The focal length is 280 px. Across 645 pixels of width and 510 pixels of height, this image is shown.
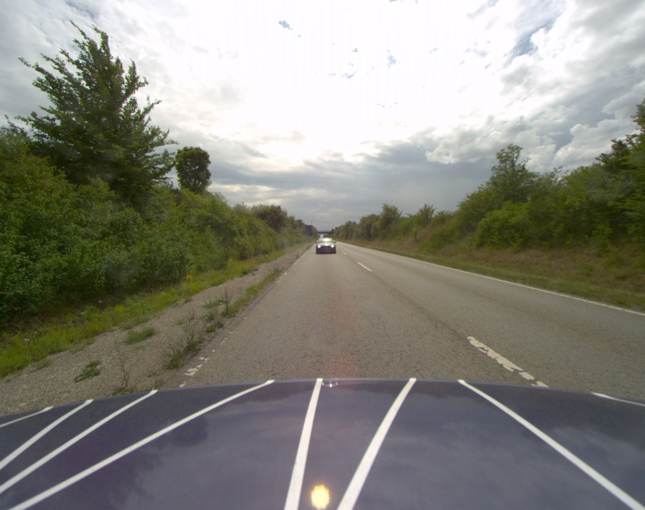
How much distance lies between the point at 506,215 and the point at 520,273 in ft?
19.1

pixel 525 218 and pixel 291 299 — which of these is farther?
pixel 525 218

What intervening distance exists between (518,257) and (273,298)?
13.1 m

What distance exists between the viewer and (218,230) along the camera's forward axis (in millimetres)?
18154

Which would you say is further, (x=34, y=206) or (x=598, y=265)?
(x=598, y=265)

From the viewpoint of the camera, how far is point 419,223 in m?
36.6

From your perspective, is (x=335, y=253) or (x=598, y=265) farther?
(x=335, y=253)

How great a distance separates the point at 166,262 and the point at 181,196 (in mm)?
11329

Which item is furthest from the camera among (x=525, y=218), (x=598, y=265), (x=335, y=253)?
(x=335, y=253)

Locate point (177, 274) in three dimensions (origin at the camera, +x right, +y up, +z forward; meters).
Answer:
(-5.26, -0.68, 9.98)

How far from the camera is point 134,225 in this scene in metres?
9.59

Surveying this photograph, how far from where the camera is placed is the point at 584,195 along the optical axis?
480 inches

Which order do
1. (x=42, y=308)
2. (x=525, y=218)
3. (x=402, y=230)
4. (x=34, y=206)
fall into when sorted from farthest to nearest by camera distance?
1. (x=402, y=230)
2. (x=525, y=218)
3. (x=34, y=206)
4. (x=42, y=308)

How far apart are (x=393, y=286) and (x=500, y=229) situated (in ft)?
37.8

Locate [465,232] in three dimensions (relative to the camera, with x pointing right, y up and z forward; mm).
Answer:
(11686, 1849, 22572)

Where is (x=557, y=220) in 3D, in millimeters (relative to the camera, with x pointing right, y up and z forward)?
(10906, 1600, 12832)

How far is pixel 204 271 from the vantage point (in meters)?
12.5

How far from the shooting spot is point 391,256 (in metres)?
20.3

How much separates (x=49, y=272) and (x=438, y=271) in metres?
12.2

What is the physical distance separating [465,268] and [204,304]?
10883 mm

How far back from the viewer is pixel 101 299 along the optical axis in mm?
6981

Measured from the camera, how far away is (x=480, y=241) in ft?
59.7

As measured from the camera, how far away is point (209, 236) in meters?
14.3
